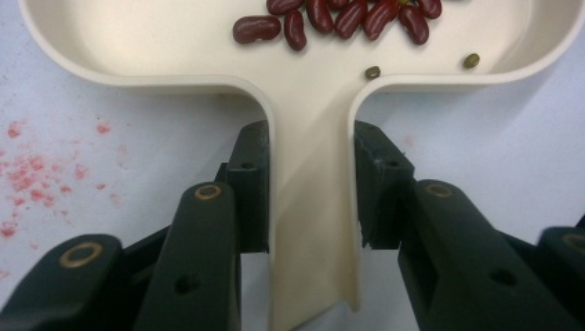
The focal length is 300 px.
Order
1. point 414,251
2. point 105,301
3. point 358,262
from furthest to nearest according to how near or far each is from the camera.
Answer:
point 358,262
point 414,251
point 105,301

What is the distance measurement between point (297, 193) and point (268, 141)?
0.080 feet

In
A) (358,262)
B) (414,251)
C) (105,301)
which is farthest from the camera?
(358,262)

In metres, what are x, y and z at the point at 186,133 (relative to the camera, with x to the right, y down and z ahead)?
(-0.039, -0.012, 0.110)

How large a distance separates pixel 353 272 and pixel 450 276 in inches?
1.99

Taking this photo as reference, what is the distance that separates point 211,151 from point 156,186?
2.4 centimetres

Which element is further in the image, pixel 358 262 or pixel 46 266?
pixel 358 262

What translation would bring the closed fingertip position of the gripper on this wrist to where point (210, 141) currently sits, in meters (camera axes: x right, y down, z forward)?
(-0.035, -0.004, 0.002)

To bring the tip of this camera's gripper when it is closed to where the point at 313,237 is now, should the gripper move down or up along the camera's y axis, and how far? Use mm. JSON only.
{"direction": "down", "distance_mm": 29}

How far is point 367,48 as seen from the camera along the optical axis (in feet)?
0.33

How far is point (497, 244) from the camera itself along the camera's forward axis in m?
0.05

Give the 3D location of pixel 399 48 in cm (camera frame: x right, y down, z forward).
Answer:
(3.6, -4.0, 10.2)

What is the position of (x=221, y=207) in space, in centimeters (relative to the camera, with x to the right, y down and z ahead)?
(-1.5, 0.9, 6.1)

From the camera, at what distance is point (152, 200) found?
0.360 ft

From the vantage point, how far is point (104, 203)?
110mm

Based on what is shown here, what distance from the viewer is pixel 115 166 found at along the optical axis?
0.11 m

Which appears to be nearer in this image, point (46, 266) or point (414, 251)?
point (46, 266)

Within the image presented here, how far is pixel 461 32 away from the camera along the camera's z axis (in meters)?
0.10

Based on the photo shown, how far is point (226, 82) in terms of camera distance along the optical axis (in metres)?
0.08

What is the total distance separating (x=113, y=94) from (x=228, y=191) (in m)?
0.07

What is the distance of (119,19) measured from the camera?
10.1 cm

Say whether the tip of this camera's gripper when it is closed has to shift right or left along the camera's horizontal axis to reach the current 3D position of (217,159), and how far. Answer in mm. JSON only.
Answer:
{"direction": "left", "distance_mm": 32}

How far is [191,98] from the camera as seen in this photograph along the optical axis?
110mm

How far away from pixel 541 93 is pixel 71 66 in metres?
0.16

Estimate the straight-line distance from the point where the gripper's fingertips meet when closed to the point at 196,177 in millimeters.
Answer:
41

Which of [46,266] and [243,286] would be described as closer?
[46,266]

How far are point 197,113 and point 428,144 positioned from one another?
0.281ft
